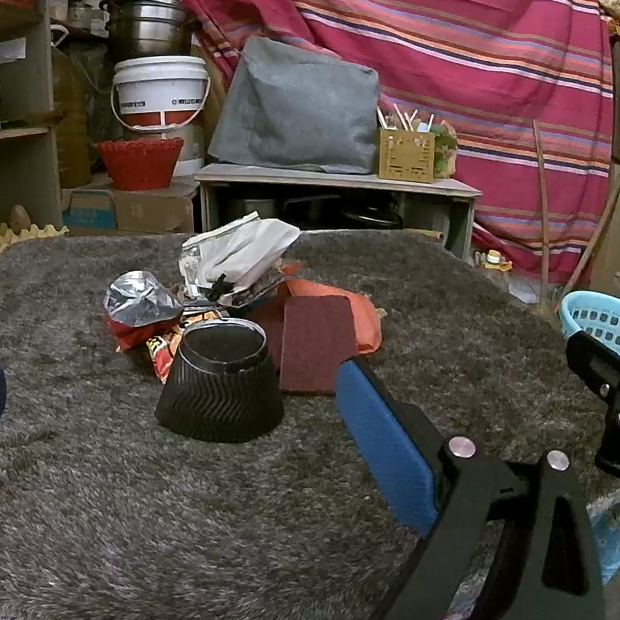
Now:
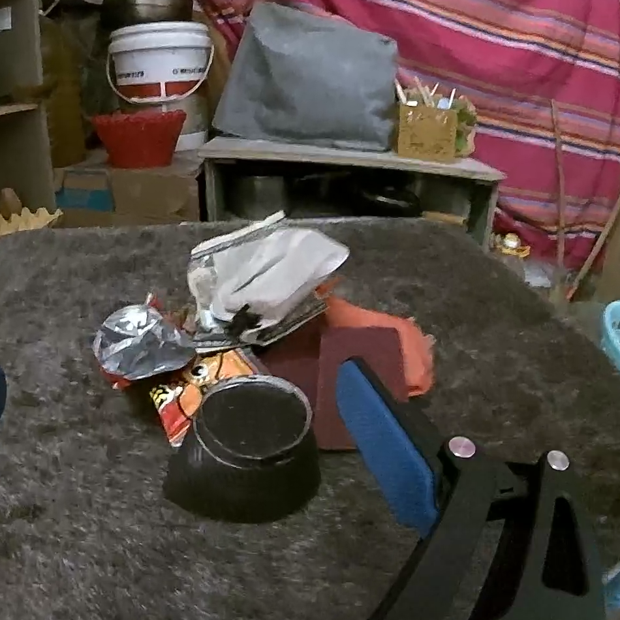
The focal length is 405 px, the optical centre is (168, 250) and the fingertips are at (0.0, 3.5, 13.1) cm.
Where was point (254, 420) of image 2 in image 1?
[224, 345]
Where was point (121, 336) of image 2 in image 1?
[125, 297]
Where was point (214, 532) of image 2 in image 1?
[196, 448]
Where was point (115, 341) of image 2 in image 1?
[120, 301]
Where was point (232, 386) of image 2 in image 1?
[209, 326]
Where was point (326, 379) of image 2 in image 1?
[290, 337]
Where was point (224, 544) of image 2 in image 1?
[204, 457]
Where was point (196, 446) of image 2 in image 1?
[181, 364]
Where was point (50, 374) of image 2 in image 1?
[64, 342]
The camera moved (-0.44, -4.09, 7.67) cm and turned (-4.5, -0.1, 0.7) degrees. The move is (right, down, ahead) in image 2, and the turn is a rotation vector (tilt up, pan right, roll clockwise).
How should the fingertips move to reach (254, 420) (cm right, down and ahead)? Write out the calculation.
Same point in image 1: (224, 345)
Lens distortion: too large to triangulate
Depth by eye: about 17.3 cm
Right of the camera: about 4.0 cm
Down from the camera: about 7.9 cm
From the fingertips = (right, down, depth) - fingertips = (4.0, 7.9, 17.3) - (0.0, 3.5, 13.1) = (4.0, 4.4, 4.2) cm
Is that point where the fingertips would close? no
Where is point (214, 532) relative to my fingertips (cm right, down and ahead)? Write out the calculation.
Same point in image 1: (196, 448)
Lens distortion: too large to triangulate
Depth by eye: about 17.9 cm
Right of the camera: about 2.5 cm
Down from the camera: about 15.3 cm
From the fingertips = (right, down, depth) - fingertips = (2.5, 15.3, 17.9) - (0.0, 3.5, 13.1) = (2.5, 11.8, 4.8) cm
Is that point where the fingertips would close? no
